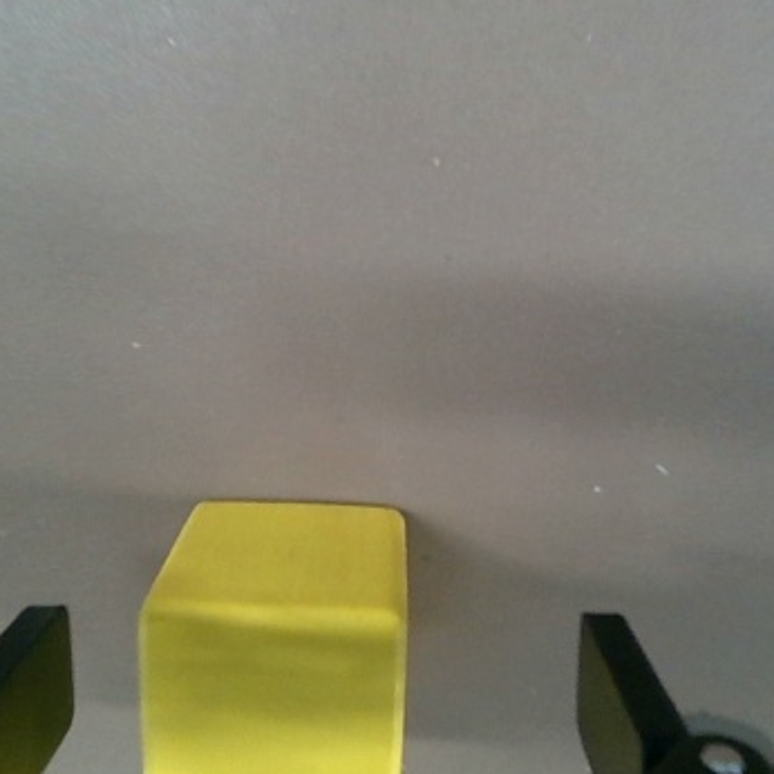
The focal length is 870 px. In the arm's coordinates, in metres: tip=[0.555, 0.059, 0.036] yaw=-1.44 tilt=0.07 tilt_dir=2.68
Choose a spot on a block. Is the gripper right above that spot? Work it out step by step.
Block: pixel (271, 696)
Where the gripper would land: (333, 633)
Error right in the picture ≈ -0.011 m
Error up in the picture ≈ -0.011 m
Picture right, in the arm's axes = (cos(yaw), sin(yaw)) = (cos(-1.44), sin(-1.44)) = (0.130, -0.991)
Picture up, in the arm's axes = (-sin(yaw), cos(yaw)) = (0.991, 0.130)
Move = error right · picture right + error up · picture up = -0.011 · (0.130, -0.991) + (-0.011) · (0.991, 0.130) = (-0.012, 0.009) m
Goal = tip + move = (0.555, 0.059) + (-0.012, 0.009) = (0.543, 0.068) m
Distance to move = √((-0.012)² + 0.009²) = 0.015 m
Lined up (within 0.02 m)? 0.015 < 0.02, so yes
